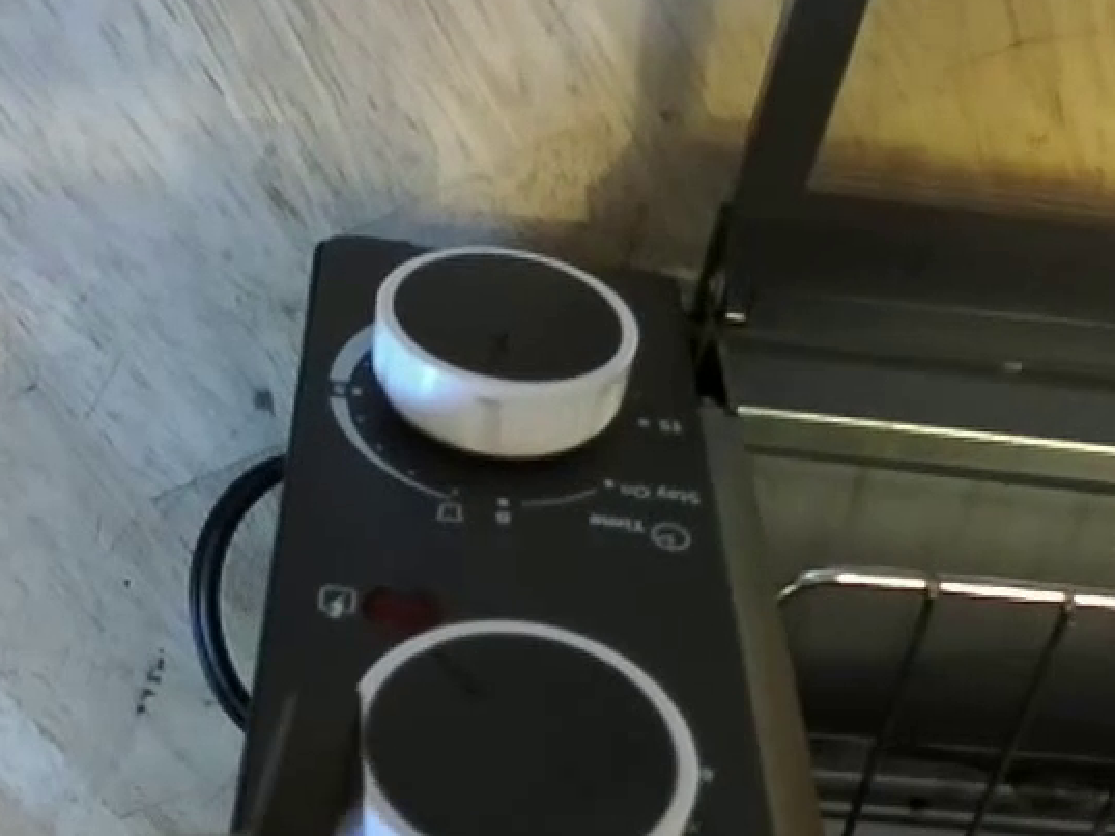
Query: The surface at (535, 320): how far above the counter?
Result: Its height is 70mm.
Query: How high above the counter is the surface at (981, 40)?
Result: It's 0mm up.
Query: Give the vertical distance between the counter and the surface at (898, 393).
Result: It's 36mm up.
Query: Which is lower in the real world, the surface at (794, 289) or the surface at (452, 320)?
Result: It's the surface at (794, 289).
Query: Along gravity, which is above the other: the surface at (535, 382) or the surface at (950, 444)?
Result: The surface at (535, 382) is higher.
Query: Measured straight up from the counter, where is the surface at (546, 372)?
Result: It's 83mm up.
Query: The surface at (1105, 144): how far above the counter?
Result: It's 0mm up.
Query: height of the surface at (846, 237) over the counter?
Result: It's 31mm up.
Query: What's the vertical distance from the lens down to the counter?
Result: The camera is at 282mm.
